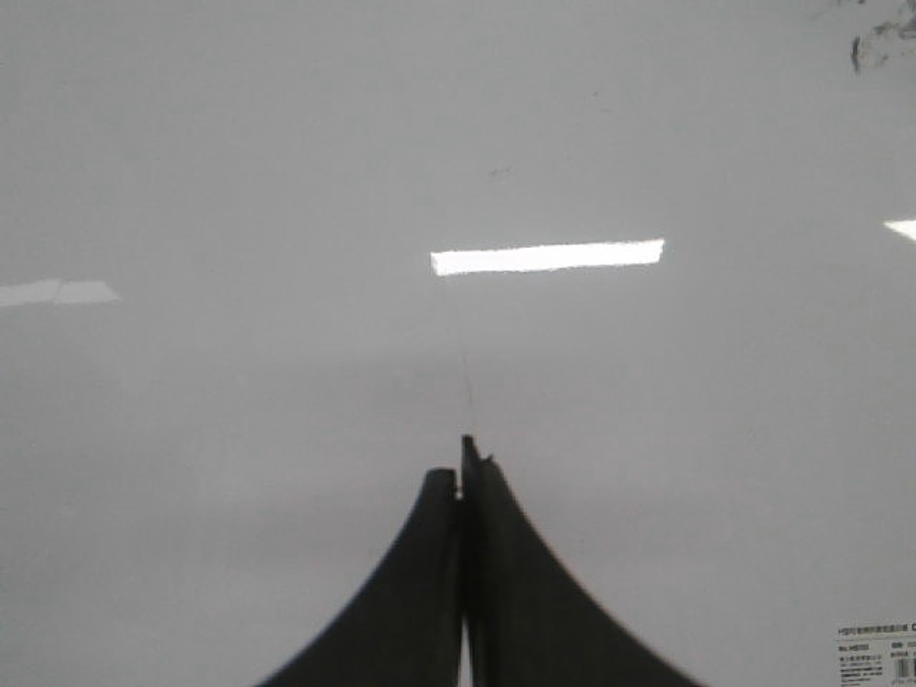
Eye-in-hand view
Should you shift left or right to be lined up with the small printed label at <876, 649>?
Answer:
It's right for the small printed label at <876, 649>.
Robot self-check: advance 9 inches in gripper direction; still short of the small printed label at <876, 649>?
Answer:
no
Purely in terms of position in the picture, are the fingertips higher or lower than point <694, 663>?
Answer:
In the picture, the fingertips appear higher than point <694, 663>.
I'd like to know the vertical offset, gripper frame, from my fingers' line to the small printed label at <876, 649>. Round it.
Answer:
You need 7 inches down.
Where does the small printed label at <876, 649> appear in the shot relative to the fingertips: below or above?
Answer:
In the shot, the small printed label at <876, 649> is below the fingertips.
